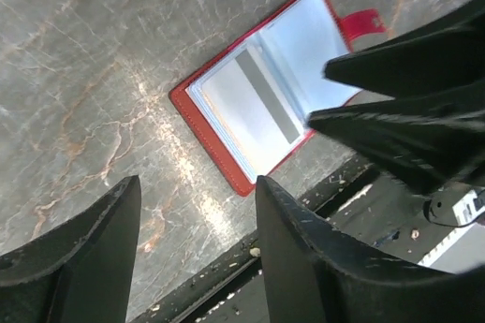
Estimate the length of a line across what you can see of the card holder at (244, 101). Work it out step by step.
Actual span ≈ 17.6 cm
Opposite edges: (204, 145), (377, 14)
Apparent span = √((377 − 204)² + (145 − 14)²) = 217 px
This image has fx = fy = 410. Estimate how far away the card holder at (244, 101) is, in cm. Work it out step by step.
Distance = focal length × actual span ÷ apparent span = 410 × 17.6 ÷ 217 = 33.3 cm
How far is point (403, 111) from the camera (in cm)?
20.1
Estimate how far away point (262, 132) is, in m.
0.32
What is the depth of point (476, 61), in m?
0.22
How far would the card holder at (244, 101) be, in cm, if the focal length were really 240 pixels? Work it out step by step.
Distance = focal length × actual span ÷ apparent span = 240 × 17.6 ÷ 217 = 19.5 cm
